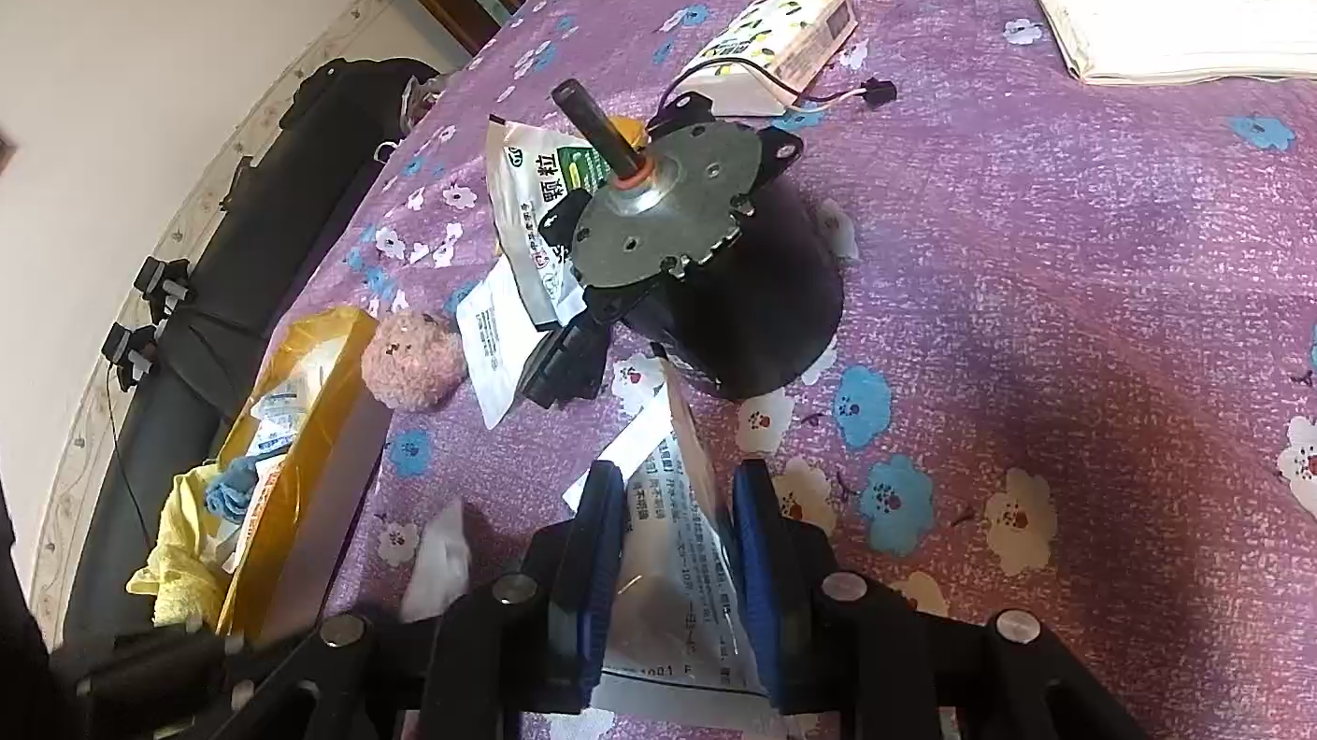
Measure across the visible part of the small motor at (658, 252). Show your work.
Real size ~ 8.0 cm
Edge pixels: (547, 241), (839, 272)
Size in the image = sqrt((839 - 547)**2 + (272 - 241)**2) = 294 px
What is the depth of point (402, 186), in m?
0.456
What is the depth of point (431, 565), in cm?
18.2
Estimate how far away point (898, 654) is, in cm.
6.2
